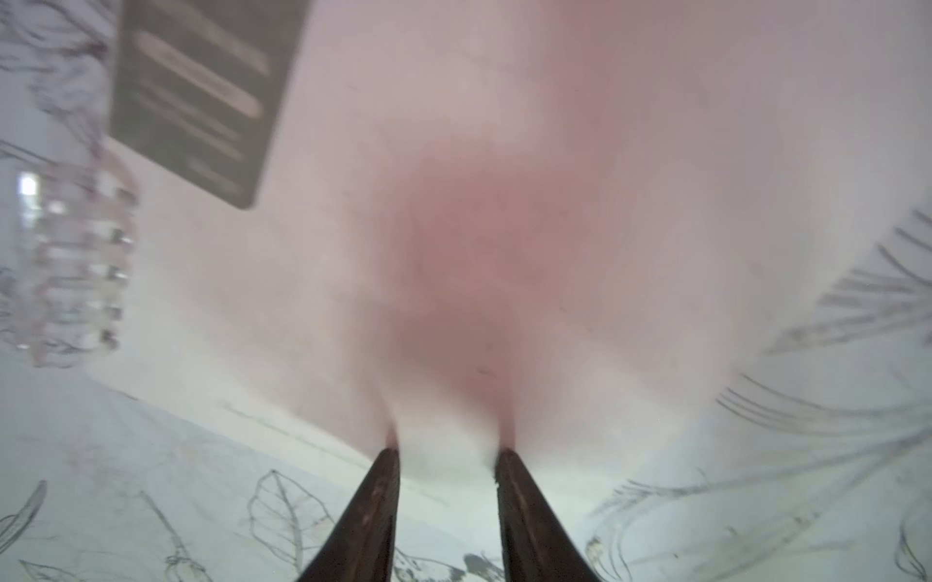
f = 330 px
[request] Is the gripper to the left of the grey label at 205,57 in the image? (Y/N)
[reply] N
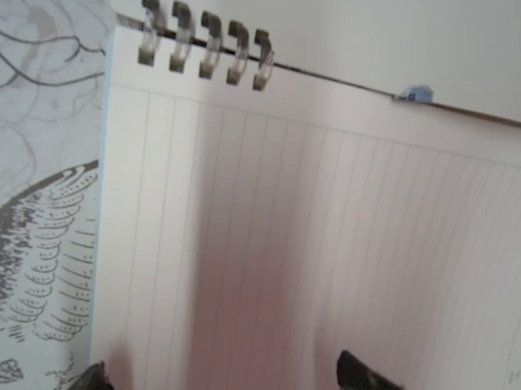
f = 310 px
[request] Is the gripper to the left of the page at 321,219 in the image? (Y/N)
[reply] Y
